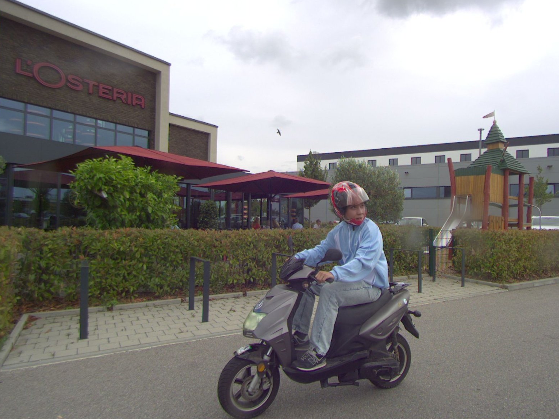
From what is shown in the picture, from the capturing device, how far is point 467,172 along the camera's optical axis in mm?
12829

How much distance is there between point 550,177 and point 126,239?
117 ft

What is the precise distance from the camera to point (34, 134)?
460 inches

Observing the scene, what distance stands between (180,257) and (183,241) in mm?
413

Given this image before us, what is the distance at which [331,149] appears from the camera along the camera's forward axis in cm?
7240

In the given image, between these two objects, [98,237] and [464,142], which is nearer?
[98,237]

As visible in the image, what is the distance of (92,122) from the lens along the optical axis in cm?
1741

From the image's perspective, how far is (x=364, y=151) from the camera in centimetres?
6872

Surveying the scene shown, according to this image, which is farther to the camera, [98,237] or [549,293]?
[549,293]

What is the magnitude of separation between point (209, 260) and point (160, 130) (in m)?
14.8

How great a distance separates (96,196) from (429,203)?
111 ft

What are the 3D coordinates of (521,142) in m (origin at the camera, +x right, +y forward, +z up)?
(39.06, 55.57, 10.49)

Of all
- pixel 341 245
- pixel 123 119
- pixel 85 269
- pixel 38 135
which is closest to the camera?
pixel 341 245

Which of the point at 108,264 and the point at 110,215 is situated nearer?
the point at 108,264

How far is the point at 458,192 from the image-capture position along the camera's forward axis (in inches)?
537

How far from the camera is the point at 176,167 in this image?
459 inches

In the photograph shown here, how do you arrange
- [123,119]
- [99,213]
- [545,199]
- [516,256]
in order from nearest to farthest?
[99,213] < [516,256] < [123,119] < [545,199]

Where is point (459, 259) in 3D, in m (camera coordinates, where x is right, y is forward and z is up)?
(3.85, 7.42, -1.03)

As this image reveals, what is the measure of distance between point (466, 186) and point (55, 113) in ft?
57.7

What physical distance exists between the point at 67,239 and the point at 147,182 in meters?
1.73

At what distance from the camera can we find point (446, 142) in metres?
61.3

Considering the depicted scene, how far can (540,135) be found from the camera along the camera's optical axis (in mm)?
54284

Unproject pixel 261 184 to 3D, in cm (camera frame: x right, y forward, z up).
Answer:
(-85, 1657, 112)
